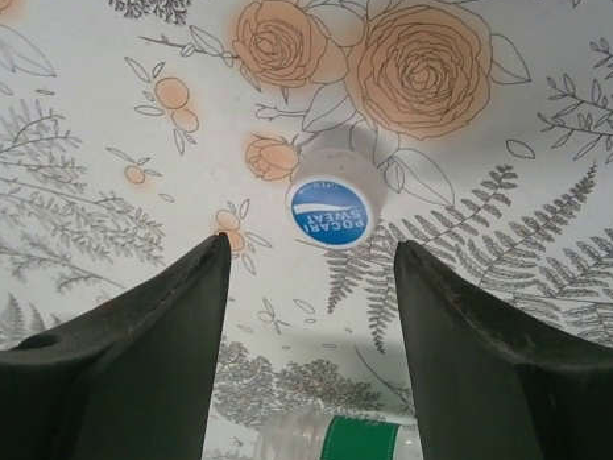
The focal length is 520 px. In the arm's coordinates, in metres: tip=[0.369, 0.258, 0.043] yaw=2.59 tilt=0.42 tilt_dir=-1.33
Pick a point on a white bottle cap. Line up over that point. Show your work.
White bottle cap: pixel (338, 190)
Spot straight below the gripper: (322, 223)
Offset right in the picture ≈ 0.004 m
Offset up in the picture ≈ 0.012 m
Picture right, in the arm's axes = (cos(yaw), sin(yaw)) = (cos(2.59), sin(2.59)) = (-0.852, 0.524)
Picture up, in the arm's axes = (-sin(yaw), cos(yaw)) = (-0.524, -0.852)
Move = offset right · picture right + offset up · picture up = 0.004 · (-0.852, 0.524) + 0.012 · (-0.524, -0.852) = (-0.010, -0.008) m
Target = tip + move = (0.369, 0.258) + (-0.010, -0.008) = (0.359, 0.250) m
Distance to move = √((-0.010)² + (-0.008)²) = 0.013 m
Lined up before the move (within 0.02 m)? 0.013 < 0.02, so yes
